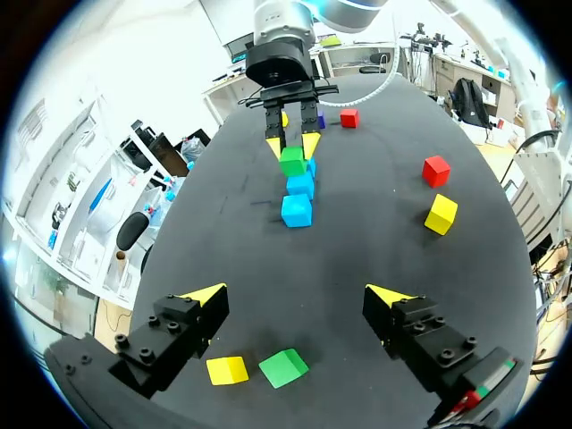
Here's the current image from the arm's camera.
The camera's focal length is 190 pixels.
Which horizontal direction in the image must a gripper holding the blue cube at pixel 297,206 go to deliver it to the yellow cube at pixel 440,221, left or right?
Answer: Right.
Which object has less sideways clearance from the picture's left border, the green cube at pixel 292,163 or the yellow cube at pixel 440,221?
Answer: The green cube.
